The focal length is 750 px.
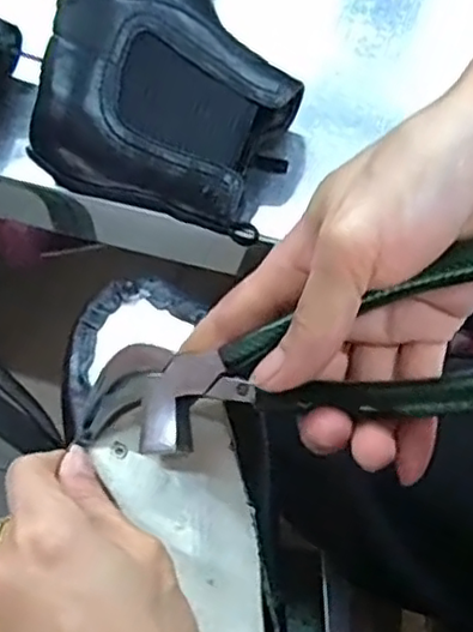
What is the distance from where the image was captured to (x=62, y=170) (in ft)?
1.56

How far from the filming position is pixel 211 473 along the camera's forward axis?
302 mm

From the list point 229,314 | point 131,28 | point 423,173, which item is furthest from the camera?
point 131,28

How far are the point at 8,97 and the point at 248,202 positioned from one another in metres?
0.19

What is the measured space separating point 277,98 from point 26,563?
1.080 ft

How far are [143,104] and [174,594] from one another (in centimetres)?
30.9

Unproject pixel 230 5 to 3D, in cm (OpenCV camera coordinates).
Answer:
(-0.4, -21.6, 56.0)

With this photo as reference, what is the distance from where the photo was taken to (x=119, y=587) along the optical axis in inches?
9.27

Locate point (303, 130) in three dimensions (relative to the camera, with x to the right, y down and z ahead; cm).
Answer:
(4.4, -12.0, 51.4)

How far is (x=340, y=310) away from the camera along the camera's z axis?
0.823 feet

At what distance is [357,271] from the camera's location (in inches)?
9.51

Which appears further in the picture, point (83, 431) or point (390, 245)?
point (83, 431)

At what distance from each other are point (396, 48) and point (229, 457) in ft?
1.15

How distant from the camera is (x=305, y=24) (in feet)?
1.78

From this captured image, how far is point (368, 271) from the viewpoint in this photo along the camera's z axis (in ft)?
0.79

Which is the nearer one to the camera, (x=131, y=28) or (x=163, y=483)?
(x=163, y=483)

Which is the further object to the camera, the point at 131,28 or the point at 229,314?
the point at 131,28

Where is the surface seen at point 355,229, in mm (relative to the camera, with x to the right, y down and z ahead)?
(37, -26, 239)

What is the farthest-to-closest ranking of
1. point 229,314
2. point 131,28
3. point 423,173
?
1. point 131,28
2. point 229,314
3. point 423,173

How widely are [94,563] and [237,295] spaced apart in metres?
0.11

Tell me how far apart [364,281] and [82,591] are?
13.4cm

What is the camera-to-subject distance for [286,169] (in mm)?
505

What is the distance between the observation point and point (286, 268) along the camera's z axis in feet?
0.91
